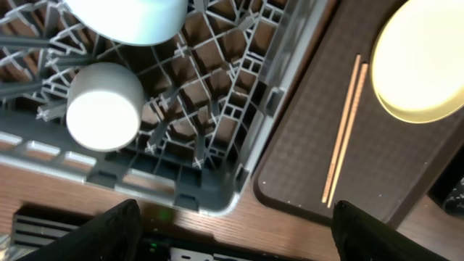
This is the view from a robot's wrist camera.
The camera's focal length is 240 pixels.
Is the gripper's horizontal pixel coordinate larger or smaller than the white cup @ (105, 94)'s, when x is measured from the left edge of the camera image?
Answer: Larger
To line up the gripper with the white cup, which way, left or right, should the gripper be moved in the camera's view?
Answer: Left
